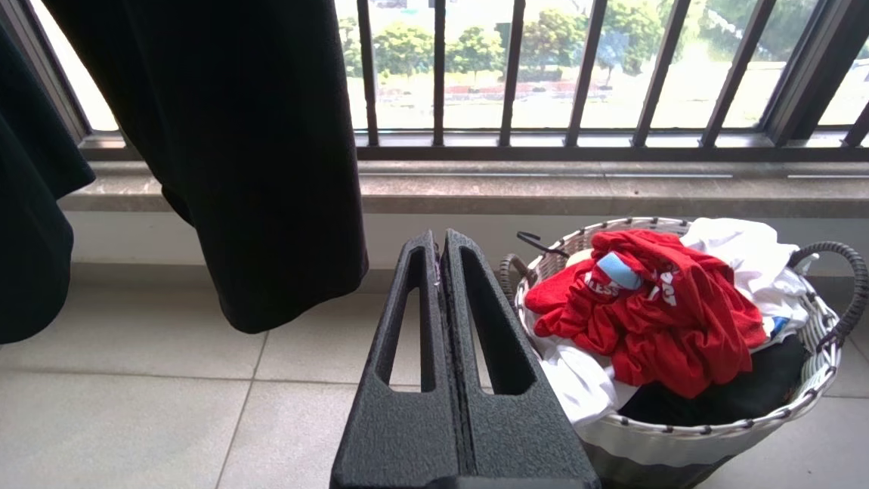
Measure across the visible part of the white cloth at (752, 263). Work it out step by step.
Real span ≈ 17.9 cm
Opposite edges: (723, 218), (795, 331)
Apparent span = √((795 - 723)² + (331 - 218)²) = 134 px
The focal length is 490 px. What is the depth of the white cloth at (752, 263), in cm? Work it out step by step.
Distance from the camera = focal length × real span / apparent span = 490 × 17.9 / 134 = 65.5 cm
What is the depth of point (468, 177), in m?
0.953
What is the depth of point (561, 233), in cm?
95.3
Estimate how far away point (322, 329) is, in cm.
104.7
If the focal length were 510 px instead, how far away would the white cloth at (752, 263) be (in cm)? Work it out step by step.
Distance from the camera = focal length × real span / apparent span = 510 × 17.9 / 134 = 68.1 cm
